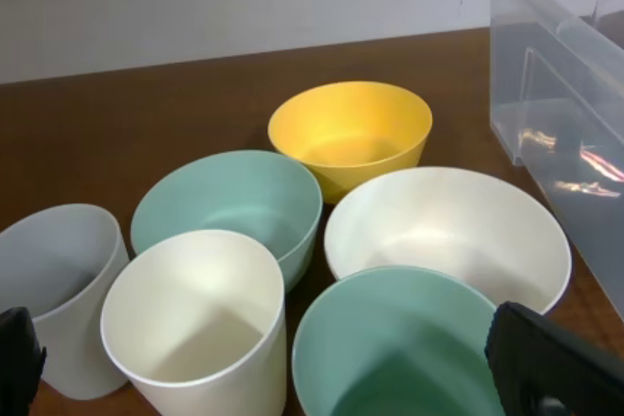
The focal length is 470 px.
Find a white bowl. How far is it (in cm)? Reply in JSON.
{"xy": [444, 220], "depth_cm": 29.5}
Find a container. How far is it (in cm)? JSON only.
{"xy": [611, 10], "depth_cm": 35.5}
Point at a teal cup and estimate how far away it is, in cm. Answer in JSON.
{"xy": [392, 368], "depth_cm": 21.4}
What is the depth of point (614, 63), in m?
0.193
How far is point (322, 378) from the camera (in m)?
0.193
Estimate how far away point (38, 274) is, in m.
0.258
